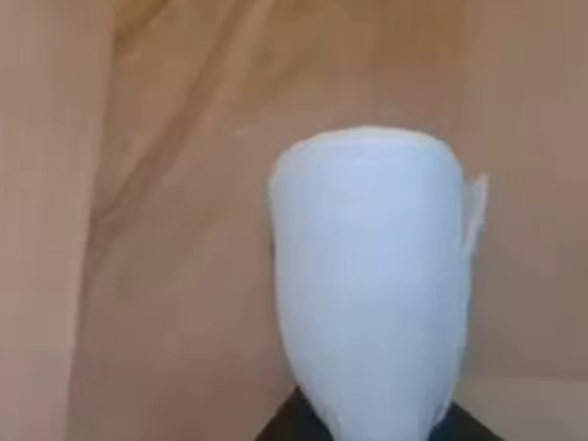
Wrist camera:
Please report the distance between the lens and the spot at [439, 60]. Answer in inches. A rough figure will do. 5 inches
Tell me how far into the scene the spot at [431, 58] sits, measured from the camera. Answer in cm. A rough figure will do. 12 centimetres
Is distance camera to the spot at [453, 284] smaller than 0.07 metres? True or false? False
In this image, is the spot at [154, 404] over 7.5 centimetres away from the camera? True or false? True
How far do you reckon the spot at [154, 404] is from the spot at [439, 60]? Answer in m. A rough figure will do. 0.07 metres
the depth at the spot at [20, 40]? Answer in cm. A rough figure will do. 12 centimetres
